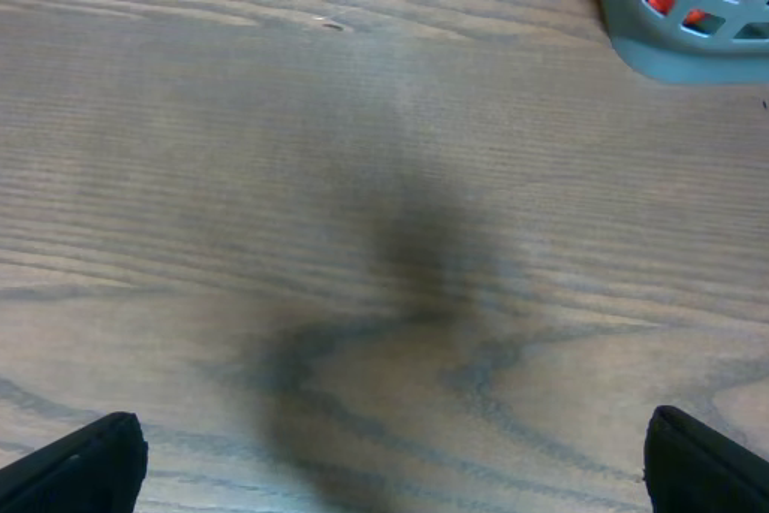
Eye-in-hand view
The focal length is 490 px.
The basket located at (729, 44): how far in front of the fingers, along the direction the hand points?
Approximately 22.9 cm.
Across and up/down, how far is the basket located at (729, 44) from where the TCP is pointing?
20.0 cm right and 6.7 cm up.
